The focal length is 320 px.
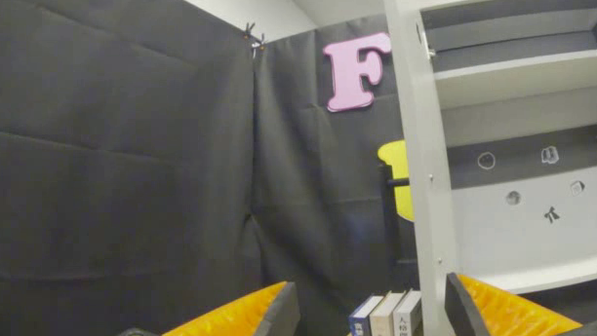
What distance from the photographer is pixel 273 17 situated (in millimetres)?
2243

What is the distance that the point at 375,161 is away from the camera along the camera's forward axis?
886 mm

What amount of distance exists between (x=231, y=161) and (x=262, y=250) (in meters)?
0.37

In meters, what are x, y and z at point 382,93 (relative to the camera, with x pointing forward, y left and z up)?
(0.874, -0.247, 0.249)

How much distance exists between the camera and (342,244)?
3.030ft

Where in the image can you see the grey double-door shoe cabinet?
(545,108)

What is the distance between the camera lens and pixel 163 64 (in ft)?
3.13

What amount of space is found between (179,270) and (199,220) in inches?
7.91

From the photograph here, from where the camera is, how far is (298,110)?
3.369 feet

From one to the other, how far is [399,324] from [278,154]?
78.2 centimetres

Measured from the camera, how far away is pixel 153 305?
0.77 metres

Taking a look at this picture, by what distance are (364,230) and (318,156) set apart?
29.6 cm

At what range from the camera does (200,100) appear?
107.6cm

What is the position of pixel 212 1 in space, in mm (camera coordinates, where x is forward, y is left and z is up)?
(1664, 607, 1147)

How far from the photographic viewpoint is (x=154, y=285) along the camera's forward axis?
0.79 metres
